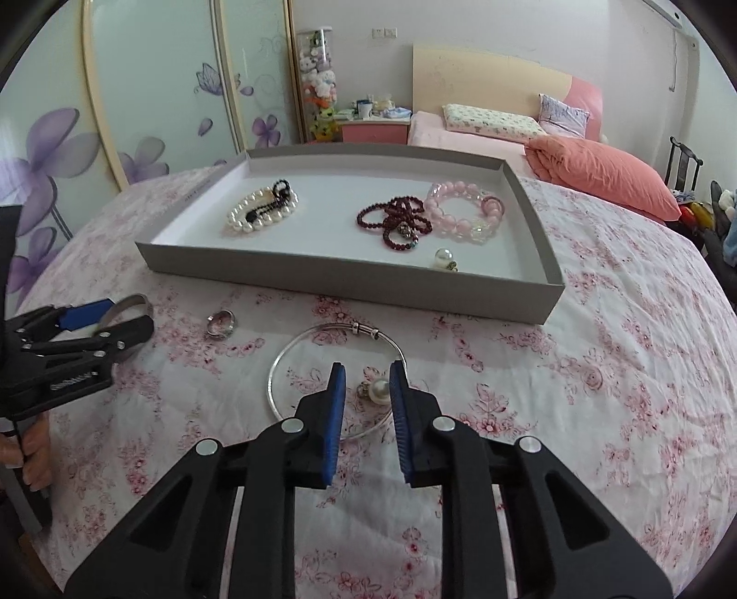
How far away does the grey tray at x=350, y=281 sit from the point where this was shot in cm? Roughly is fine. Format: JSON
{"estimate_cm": 16}

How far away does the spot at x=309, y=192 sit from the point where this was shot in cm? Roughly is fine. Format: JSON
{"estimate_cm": 28}

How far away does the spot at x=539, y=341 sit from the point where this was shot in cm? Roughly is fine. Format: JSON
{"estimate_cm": 15}

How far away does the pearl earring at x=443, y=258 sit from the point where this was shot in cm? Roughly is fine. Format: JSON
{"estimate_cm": 19}

